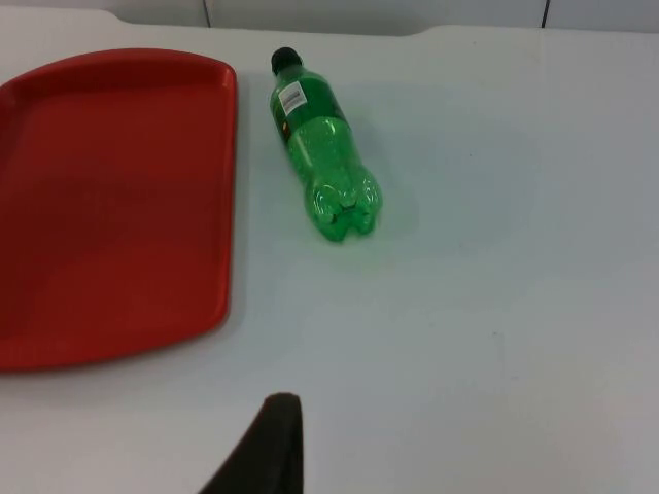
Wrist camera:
Distance to the surface at (x=402, y=202) exceeds distance to the surface at (x=575, y=455) by how much?
Answer:
0.152 m
Distance to the surface at (x=638, y=86) exceeds distance to the surface at (x=60, y=472) by how much?
Answer:
0.226 m
Distance to the surface at (x=58, y=53) exceeds distance to the surface at (x=39, y=322) by how much?
Answer:
0.255 m
Give the depth of the surface at (x=307, y=428) relative to the camera.
Answer:
0.413 m
Any idea how far the surface at (x=58, y=53) is from the surface at (x=307, y=428)?
Answer:
0.565 m
Let me check the distance from the surface at (x=60, y=472) to the surface at (x=402, y=202).
Answer:
0.331 m
